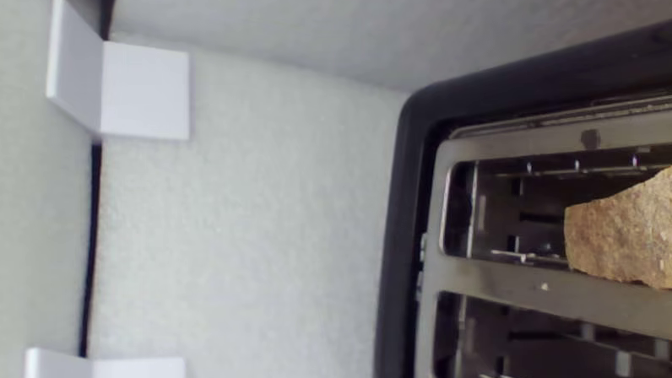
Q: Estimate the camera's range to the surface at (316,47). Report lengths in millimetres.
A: Depth: 533 millimetres.
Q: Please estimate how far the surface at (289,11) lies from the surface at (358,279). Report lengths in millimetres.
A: Approximately 217 millimetres.
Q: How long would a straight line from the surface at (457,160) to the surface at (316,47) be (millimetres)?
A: Roughly 215 millimetres in a straight line.
